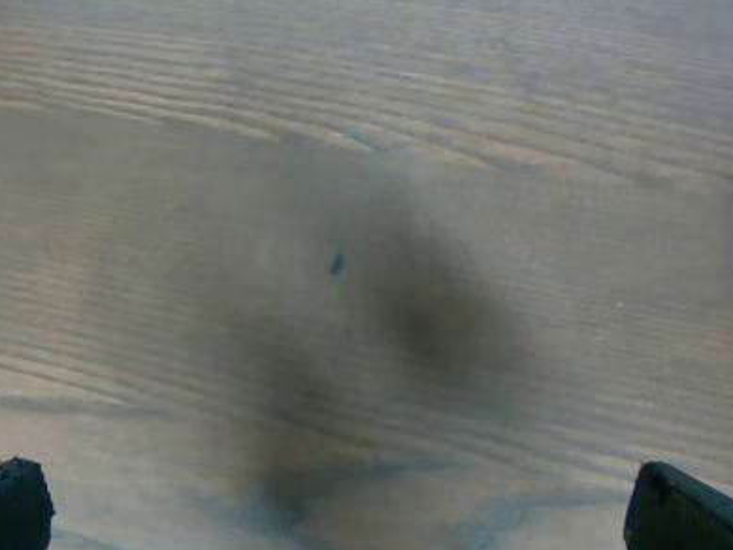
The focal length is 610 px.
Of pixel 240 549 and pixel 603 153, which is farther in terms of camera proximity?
pixel 603 153

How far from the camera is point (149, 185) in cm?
36.3

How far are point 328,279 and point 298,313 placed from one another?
0.086 ft

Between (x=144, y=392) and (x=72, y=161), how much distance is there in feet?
0.53

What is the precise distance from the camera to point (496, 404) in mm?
312

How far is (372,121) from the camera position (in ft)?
1.29

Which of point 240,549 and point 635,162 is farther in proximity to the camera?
point 635,162

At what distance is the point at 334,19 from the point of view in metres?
0.43

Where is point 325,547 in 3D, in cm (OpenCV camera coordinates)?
(-1.9, 12.4, 27.7)

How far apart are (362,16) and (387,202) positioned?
6.32 inches

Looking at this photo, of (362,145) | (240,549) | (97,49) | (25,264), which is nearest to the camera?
(240,549)

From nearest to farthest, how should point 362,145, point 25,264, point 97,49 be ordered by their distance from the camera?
point 25,264, point 362,145, point 97,49

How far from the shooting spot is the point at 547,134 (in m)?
0.39

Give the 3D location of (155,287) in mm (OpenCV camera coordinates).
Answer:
(-117, 7, 332)

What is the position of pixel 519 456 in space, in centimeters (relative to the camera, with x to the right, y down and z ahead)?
(7.3, 8.8, 30.0)

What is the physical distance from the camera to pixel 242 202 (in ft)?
1.18

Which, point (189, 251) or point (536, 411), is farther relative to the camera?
point (189, 251)

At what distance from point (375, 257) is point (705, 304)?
0.595 ft

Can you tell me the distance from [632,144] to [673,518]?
354 mm

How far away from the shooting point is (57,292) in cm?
32.7

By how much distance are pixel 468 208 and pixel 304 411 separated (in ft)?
0.50

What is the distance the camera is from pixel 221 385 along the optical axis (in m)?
0.31

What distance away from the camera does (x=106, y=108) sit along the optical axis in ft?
1.28
